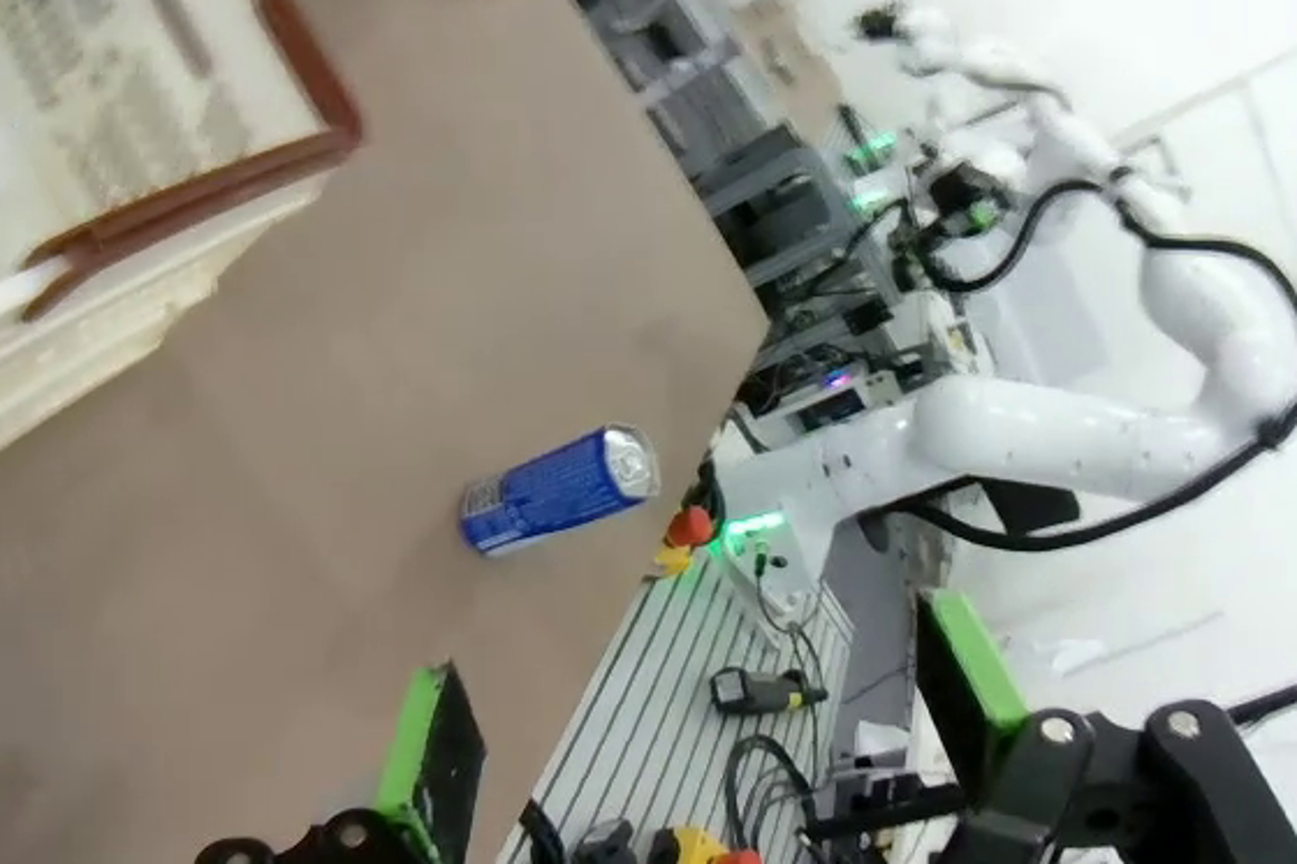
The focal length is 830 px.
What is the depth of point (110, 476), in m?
0.339
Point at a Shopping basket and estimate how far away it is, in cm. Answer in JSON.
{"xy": [126, 72], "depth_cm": 30.8}
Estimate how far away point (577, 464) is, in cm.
47.8
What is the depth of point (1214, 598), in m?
2.830
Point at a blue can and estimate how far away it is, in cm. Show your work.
Pixel: (559, 487)
Opposite edges: (542, 455), (571, 528)
Span in pixels = √((571 − 542)² + (528 − 455)²) = 79 px
Actual span ≈ 4.7 cm
Depth = focal length × actual span / span in pixels = 830 × 4.7 / 79 = 49.4 cm
